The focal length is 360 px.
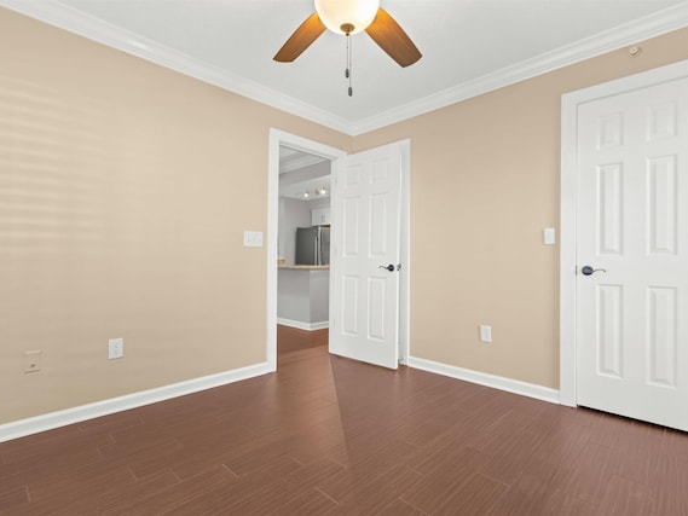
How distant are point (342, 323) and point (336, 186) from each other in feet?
4.90

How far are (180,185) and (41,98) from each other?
896 millimetres

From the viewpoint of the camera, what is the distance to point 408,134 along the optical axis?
11.7ft

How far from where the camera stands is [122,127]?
8.30 ft

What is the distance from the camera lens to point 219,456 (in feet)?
6.26

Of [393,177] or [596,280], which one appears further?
[393,177]

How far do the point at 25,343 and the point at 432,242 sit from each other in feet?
9.78

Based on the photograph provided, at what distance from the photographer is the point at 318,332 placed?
5159 millimetres

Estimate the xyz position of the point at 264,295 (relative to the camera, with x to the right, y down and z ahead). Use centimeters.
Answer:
(-71, 34, 329)

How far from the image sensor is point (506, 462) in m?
1.80

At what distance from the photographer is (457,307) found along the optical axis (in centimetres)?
314

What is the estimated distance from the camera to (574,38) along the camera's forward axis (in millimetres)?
2383

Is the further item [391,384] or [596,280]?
[391,384]

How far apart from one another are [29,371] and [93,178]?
4.00 feet

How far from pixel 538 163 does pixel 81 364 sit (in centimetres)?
344

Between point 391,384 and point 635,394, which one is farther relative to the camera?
point 391,384

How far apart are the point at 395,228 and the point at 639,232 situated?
6.03ft

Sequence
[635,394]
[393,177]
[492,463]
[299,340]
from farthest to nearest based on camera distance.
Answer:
[299,340] > [393,177] > [635,394] > [492,463]

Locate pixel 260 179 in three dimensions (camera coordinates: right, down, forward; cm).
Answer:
(-74, -70, 327)

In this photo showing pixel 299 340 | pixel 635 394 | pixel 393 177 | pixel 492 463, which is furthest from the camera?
pixel 299 340

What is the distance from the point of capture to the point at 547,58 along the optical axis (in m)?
2.58

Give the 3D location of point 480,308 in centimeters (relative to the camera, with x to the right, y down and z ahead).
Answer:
(115, 42, 298)

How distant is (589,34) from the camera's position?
234cm
